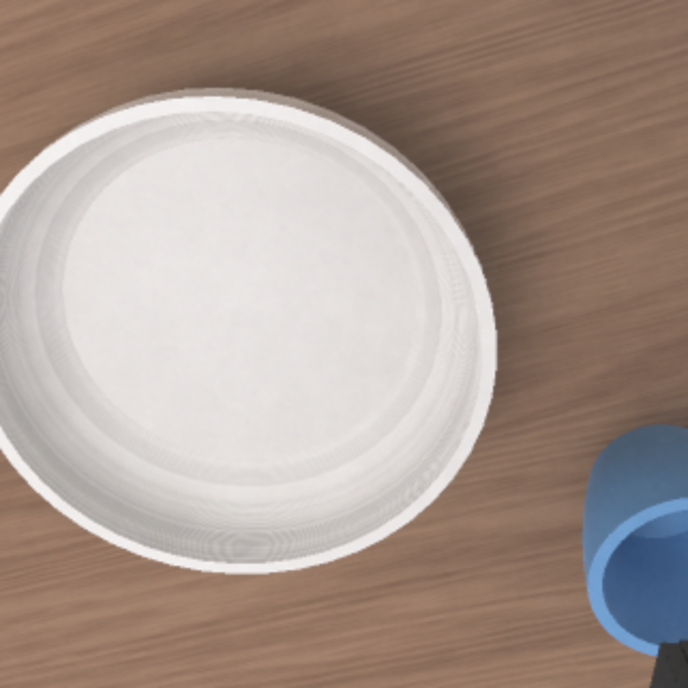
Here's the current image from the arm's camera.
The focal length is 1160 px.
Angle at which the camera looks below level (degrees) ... 62
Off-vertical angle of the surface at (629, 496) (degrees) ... 4
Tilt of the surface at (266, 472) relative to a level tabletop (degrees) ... 37
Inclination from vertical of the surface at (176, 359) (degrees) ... 90
